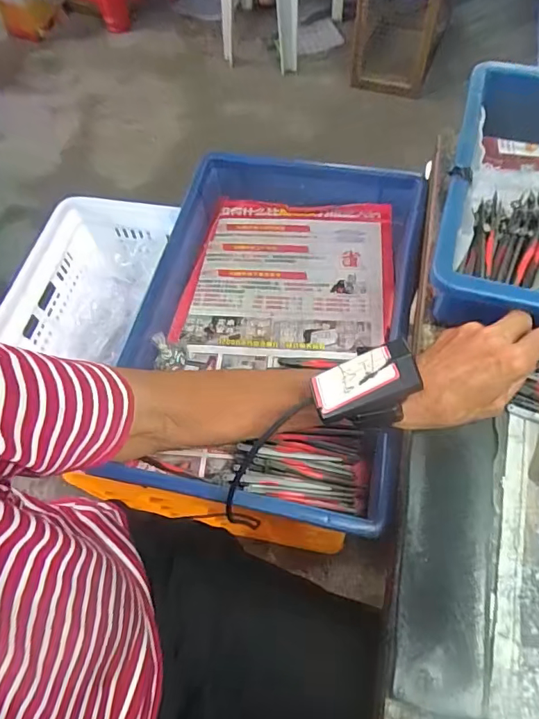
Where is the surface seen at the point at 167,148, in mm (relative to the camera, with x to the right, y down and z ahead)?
(-302, -620, 1399)

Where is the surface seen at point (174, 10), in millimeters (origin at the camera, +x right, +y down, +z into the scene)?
(-337, -1237, 1688)

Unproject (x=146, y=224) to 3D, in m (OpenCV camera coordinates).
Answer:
(-0.180, -0.198, 0.695)

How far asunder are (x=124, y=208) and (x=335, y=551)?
0.698 meters

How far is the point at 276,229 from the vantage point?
632 millimetres

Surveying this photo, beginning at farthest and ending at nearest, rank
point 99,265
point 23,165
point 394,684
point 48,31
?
point 48,31, point 23,165, point 99,265, point 394,684

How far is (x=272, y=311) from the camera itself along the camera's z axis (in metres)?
0.575

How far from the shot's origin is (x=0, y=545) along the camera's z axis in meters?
0.252

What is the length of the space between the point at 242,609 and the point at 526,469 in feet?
0.828

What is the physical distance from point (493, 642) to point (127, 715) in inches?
10.04

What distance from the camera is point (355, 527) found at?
1.308 ft

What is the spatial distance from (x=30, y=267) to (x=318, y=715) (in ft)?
1.958

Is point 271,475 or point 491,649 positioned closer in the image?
point 491,649

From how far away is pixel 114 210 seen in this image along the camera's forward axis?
684mm

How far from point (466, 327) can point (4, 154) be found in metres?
1.601

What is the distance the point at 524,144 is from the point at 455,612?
1.568 feet

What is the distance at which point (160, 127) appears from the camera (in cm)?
141.2

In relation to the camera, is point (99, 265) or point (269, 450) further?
point (99, 265)

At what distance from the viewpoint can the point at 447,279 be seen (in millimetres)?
365

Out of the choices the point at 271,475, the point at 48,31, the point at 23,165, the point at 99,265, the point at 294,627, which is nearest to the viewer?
the point at 294,627

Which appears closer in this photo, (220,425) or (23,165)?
(220,425)

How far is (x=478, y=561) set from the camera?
1.080 ft

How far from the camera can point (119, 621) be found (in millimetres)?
334
